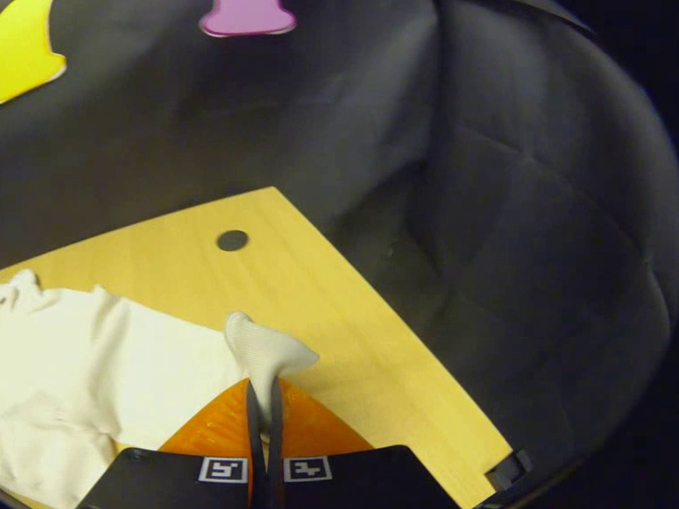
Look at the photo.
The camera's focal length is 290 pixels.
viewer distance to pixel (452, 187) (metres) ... 0.590
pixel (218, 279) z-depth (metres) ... 0.361
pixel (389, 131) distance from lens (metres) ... 0.584
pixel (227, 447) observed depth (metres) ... 0.069
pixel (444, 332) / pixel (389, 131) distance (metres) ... 0.562
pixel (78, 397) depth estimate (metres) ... 0.174
